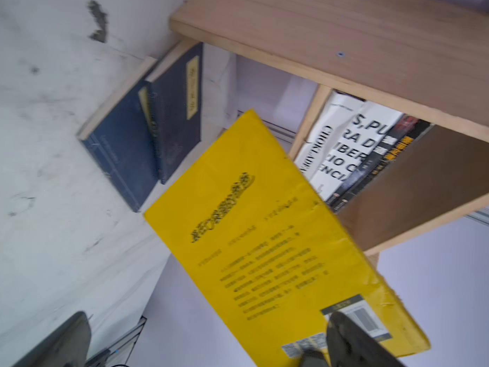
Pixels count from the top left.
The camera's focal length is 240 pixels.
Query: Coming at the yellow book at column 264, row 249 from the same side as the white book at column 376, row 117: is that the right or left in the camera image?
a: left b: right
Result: b
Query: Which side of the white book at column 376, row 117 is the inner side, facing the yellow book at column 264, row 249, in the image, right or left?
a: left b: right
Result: a
